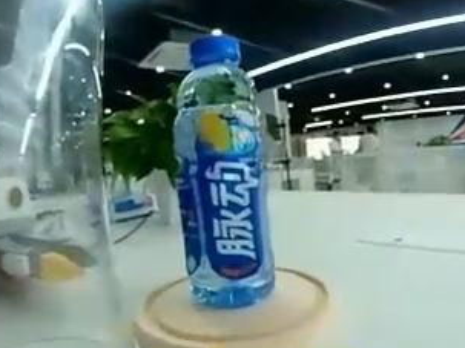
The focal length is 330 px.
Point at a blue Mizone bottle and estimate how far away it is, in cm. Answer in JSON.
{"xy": [217, 123], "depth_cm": 21.4}
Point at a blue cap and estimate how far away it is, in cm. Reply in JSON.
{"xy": [214, 48], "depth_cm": 22.5}
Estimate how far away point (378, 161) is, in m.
1.229
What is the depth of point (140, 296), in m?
0.305
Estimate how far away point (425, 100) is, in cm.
475.0
